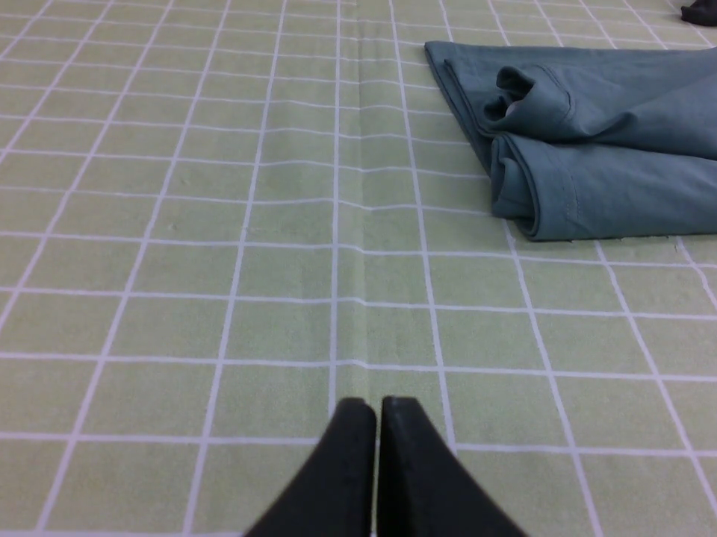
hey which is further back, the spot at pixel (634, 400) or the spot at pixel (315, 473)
the spot at pixel (634, 400)

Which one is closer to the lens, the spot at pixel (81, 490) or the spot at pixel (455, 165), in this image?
the spot at pixel (81, 490)

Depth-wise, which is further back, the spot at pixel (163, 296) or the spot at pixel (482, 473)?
the spot at pixel (163, 296)

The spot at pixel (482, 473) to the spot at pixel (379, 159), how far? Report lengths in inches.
9.0 inches

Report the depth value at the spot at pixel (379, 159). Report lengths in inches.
16.9 inches

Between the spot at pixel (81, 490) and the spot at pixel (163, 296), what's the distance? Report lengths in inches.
4.0 inches

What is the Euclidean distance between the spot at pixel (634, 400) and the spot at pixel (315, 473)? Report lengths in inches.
9.5 inches

